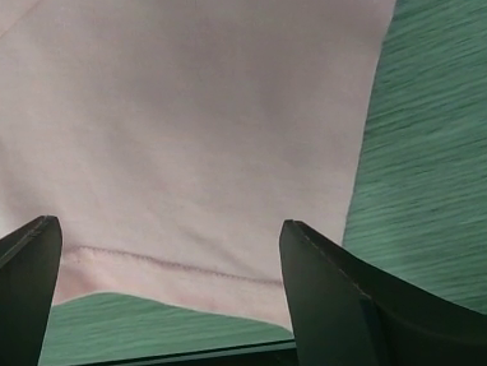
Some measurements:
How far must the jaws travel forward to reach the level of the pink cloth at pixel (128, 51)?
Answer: Approx. 5.4 cm
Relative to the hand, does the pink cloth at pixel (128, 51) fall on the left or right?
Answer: Left
